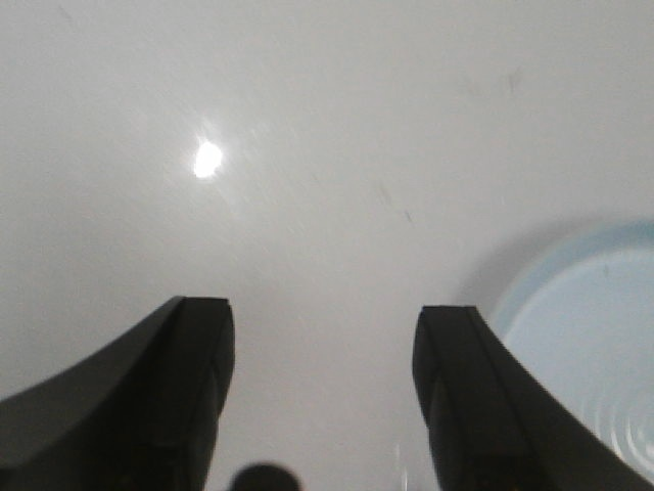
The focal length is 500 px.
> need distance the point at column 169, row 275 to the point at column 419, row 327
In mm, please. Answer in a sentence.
The distance separating the point at column 169, row 275 and the point at column 419, row 327 is roughly 181 millimeters.
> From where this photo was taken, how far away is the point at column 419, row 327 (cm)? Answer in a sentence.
The camera is separated from the point at column 419, row 327 by 11.0 centimeters.
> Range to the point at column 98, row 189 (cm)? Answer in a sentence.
The point at column 98, row 189 appears at a camera distance of 27.3 centimeters.
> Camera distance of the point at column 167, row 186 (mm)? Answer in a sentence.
Along the camera's viewing axis, the point at column 167, row 186 is 271 millimeters out.
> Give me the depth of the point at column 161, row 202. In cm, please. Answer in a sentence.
The point at column 161, row 202 lies at roughly 26.9 centimeters from the camera.
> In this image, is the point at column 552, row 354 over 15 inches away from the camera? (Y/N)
N.
